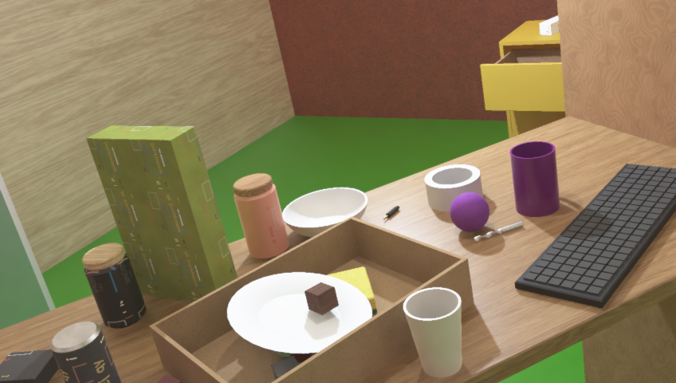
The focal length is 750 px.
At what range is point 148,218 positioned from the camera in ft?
3.934

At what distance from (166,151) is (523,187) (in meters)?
0.595

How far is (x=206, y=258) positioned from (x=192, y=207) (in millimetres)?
90

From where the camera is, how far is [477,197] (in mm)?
1255

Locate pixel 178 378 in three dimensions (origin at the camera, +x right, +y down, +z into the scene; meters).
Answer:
(-0.224, 0.262, 1.046)

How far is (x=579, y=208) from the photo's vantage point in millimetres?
1280

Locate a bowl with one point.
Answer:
(324,210)

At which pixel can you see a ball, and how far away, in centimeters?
[469,211], 124.1 centimeters

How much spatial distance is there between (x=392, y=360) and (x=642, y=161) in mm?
696

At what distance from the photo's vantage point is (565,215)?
4.157ft

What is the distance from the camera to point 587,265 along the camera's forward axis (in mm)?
1086

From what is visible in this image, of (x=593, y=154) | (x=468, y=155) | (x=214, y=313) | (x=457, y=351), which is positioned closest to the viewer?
(x=457, y=351)

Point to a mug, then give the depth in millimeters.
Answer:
[535,179], 1253 millimeters

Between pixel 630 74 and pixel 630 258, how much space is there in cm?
52.2

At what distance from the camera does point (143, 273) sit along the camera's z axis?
1.274 metres

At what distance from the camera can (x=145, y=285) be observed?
50.63 inches

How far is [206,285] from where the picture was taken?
1.202 m

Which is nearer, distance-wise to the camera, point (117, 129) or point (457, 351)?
point (457, 351)

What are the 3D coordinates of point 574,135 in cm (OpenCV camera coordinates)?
(49.8, -11.8, 157.4)

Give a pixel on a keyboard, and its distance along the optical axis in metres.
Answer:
[605, 238], 1.145 metres

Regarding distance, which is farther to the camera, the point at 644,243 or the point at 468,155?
the point at 468,155
